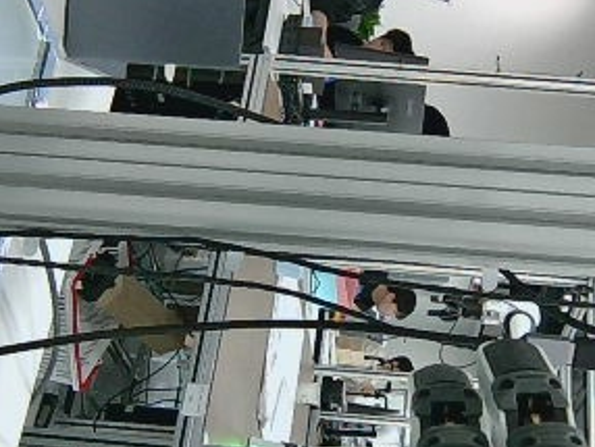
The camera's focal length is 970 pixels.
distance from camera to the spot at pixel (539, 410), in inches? Roughly 9.0 inches from the viewpoint.
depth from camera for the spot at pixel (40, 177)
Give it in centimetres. The camera is 49.0 centimetres from the spot at pixel (40, 177).
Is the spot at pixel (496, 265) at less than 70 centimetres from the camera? Yes.
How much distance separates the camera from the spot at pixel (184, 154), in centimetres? Roughly 49.0 centimetres.
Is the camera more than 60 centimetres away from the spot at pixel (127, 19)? Yes.
